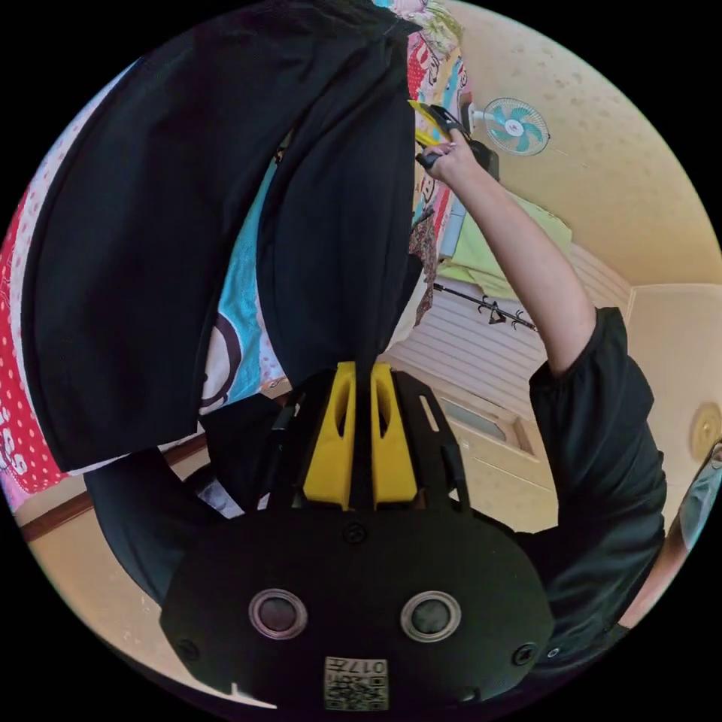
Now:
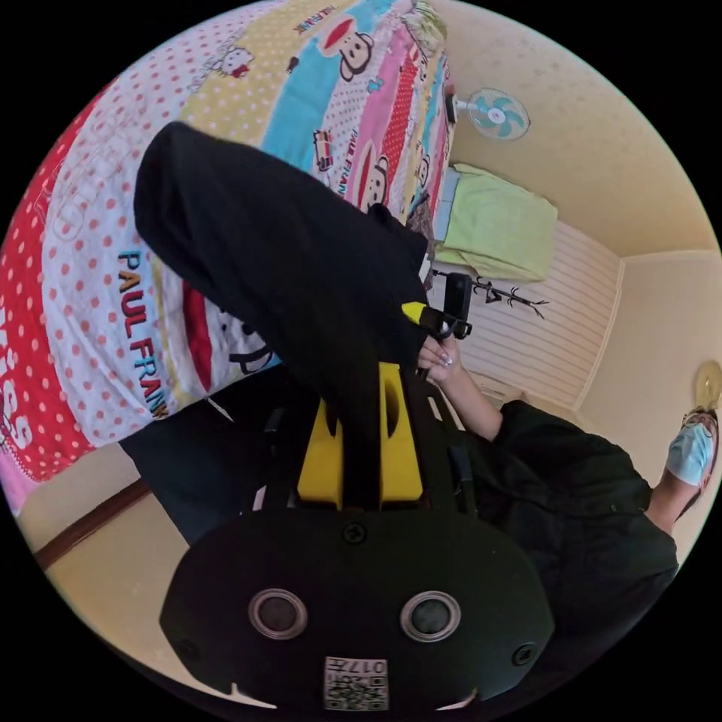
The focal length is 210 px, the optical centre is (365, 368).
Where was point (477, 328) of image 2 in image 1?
[478, 348]
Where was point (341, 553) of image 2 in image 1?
on the gripper
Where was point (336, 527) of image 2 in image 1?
on the gripper
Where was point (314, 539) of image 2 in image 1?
on the gripper
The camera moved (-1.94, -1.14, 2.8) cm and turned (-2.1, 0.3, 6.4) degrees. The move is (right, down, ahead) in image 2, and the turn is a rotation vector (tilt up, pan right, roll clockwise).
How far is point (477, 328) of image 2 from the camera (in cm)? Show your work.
Same point in image 1: (478, 348)
Lens distortion: too large to triangulate
Depth ~ 228.8 cm
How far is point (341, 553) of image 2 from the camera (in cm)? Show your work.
Same point in image 1: it moves with the camera, so can't triangulate
Depth ~ 4.1 cm
